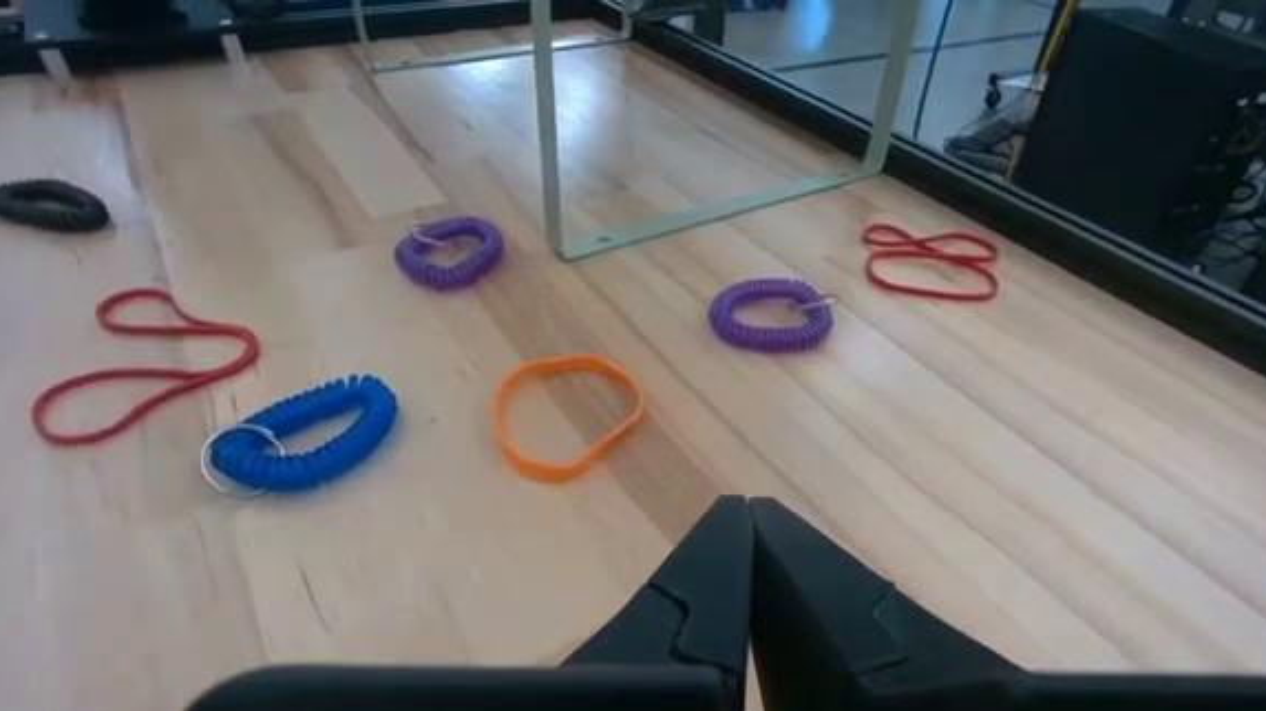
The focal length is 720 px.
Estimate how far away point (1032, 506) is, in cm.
24.7
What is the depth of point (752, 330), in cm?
30.4
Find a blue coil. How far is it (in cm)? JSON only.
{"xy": [241, 451], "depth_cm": 22.9}
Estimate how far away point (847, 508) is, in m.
0.241
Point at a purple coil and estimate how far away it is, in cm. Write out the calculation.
Position in the image: (756, 338)
Edges: (710, 315), (831, 315)
Apparent size = 831 - 710 = 121 px
Physical size ~ 5.3 cm
Distance = focal length * physical size / apparent size = 720 * 5.3 / 121 = 31.5 cm
